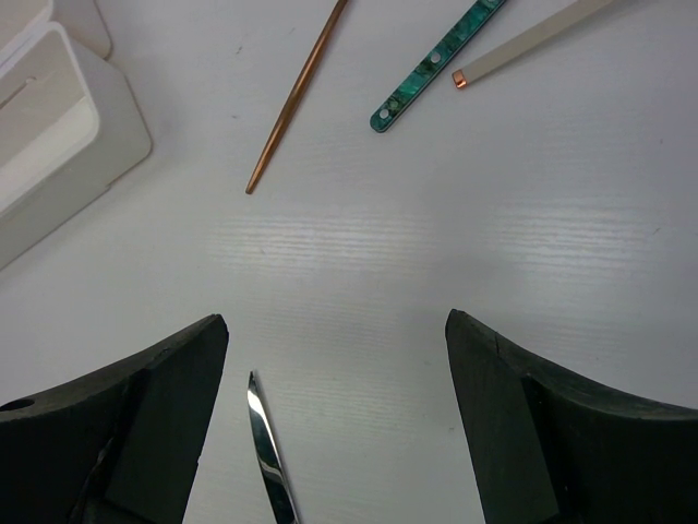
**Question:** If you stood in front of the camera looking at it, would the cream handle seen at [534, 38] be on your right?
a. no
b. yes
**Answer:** a

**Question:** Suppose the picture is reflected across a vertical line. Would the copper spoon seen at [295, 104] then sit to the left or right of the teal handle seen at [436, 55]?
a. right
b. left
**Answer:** a

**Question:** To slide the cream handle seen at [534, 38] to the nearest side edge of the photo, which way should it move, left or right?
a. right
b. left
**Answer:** a

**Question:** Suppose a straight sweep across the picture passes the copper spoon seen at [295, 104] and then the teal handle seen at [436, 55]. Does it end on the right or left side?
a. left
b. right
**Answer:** b

